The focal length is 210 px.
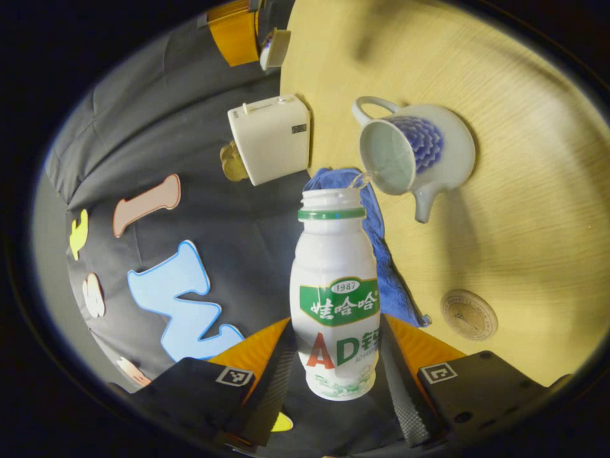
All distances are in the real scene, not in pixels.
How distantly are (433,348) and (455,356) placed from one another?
0.01 metres

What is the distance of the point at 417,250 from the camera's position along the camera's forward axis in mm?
255

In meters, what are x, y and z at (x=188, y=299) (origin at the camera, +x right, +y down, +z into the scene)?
(-0.330, 0.213, 0.468)

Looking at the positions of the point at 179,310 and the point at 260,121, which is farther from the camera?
the point at 179,310

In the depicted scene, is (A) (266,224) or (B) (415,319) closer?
(B) (415,319)

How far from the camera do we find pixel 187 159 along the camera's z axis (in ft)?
2.14

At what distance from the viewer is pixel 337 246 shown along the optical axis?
0.10 meters

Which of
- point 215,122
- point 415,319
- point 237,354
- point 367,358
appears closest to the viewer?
point 237,354

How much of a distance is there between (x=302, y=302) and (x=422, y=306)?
289 millimetres

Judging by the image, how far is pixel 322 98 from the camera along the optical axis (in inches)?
12.61

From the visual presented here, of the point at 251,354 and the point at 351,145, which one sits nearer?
the point at 251,354

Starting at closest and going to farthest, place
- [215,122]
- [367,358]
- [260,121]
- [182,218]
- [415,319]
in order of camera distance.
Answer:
[367,358] → [415,319] → [260,121] → [182,218] → [215,122]

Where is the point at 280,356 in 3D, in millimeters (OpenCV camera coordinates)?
(-16, 77, 90)

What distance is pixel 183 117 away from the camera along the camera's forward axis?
672 mm

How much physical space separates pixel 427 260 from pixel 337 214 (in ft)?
0.69

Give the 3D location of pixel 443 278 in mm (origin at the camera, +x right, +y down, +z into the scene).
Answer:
(176, 73, 215)

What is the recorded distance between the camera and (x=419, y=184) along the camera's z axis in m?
0.12

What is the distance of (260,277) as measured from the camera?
1.675 ft

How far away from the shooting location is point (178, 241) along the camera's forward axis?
53.1cm

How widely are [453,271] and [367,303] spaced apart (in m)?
0.17

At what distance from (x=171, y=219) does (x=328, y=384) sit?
2.142 ft

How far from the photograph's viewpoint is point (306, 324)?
0.10m

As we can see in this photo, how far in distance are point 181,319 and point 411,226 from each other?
24.03 inches
